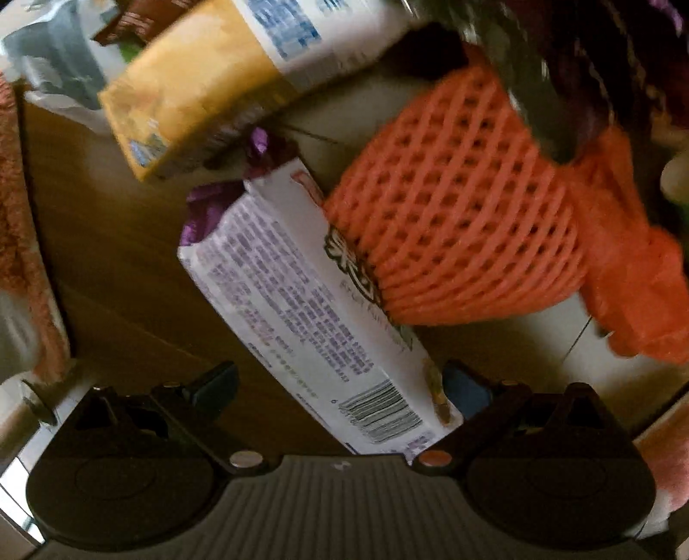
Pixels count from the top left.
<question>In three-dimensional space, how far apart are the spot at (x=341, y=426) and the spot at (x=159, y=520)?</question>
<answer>9.0 centimeters.</answer>
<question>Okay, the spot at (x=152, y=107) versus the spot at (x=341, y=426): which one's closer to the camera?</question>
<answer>The spot at (x=152, y=107).</answer>
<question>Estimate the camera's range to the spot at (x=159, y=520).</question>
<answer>3.8 centimeters.</answer>
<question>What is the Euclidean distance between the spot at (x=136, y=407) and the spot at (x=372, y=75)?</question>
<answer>15.8 centimeters.</answer>
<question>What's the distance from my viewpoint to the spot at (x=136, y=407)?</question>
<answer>7.9 centimeters.</answer>
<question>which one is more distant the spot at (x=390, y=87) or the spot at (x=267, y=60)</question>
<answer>The spot at (x=390, y=87).</answer>
